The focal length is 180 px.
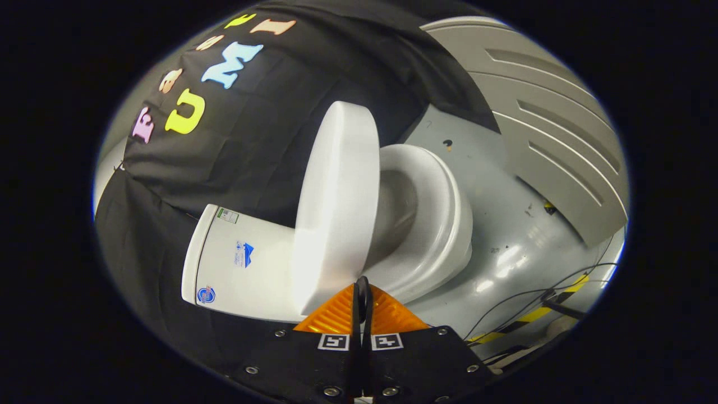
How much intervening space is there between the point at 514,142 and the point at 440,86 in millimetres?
652

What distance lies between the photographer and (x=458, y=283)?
50.4cm

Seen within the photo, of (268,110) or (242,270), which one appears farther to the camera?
(268,110)

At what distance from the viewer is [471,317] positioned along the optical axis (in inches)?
16.26

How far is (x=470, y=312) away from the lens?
42.6cm

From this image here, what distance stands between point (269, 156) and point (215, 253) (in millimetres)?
706

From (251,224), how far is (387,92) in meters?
0.989

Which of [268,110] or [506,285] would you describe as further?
[268,110]

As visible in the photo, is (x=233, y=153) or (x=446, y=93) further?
(x=233, y=153)

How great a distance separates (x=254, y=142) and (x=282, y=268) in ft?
2.550

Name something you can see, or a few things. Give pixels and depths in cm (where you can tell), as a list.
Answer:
- glossy grey floor [505,235]: 45.5 cm
- seat [443,219]: 23.0 cm
- tank [247,257]: 40.1 cm
- grey ribbed panel [552,129]

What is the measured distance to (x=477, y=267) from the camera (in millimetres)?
484

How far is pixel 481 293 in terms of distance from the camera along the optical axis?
0.435 meters

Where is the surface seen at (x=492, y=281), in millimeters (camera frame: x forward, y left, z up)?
(426, -398, -256)

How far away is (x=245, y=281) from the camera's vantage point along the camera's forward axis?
352 mm

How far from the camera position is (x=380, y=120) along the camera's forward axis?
0.912m

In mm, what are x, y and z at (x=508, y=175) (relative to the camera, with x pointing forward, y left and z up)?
(500, -515, 139)

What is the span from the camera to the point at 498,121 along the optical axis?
0.843 feet
